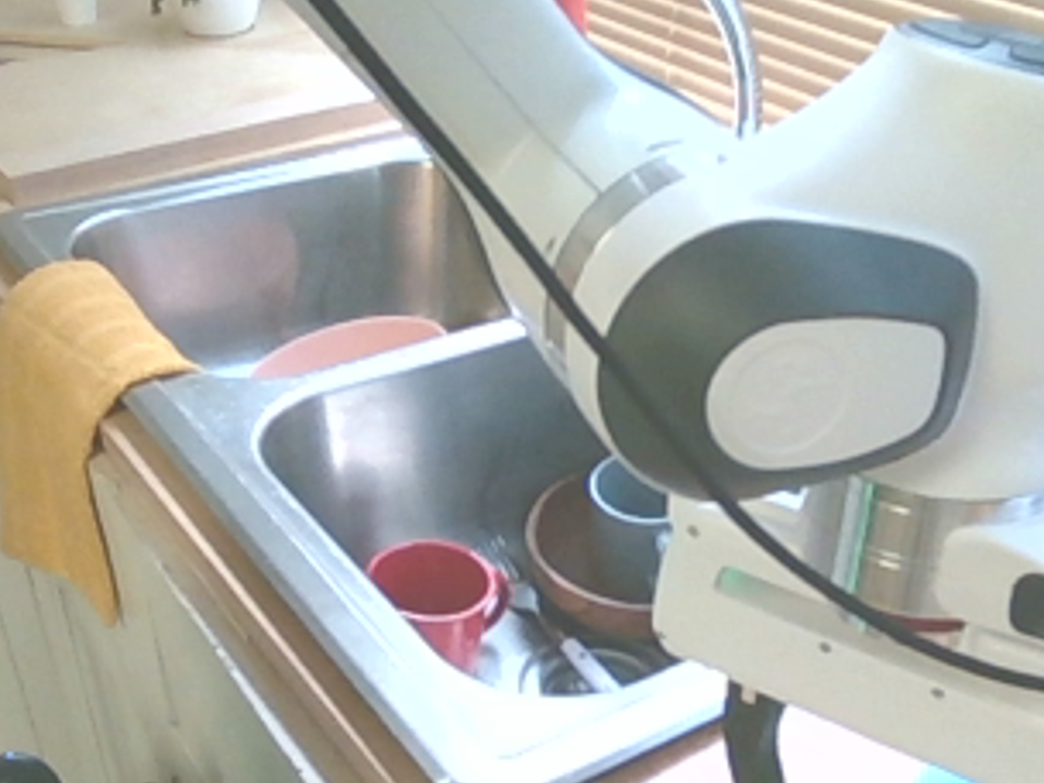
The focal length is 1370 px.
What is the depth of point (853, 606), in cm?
47.8
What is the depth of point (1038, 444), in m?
0.422
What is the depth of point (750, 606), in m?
0.524
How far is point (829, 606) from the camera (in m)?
0.503
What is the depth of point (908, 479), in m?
0.427
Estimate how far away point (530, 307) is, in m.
0.430
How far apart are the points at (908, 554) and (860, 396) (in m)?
0.085
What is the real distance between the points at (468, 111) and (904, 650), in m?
0.240
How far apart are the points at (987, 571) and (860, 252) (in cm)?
12.4
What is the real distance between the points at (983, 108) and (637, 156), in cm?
9.8
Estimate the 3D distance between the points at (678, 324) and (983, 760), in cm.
22.2
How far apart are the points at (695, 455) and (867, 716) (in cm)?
17.9
